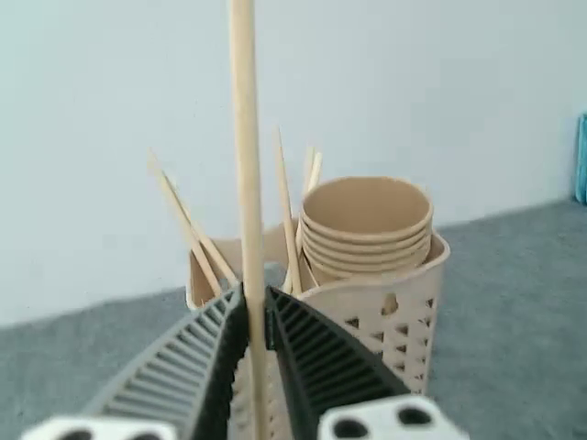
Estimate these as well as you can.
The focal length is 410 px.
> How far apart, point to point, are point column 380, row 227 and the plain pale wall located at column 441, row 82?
Best guess: 255 millimetres.
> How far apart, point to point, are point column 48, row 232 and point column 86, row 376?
Best guess: 145 millimetres.
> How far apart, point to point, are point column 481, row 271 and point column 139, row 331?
Best guess: 369 millimetres.
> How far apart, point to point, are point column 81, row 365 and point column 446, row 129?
Best guess: 456 millimetres.
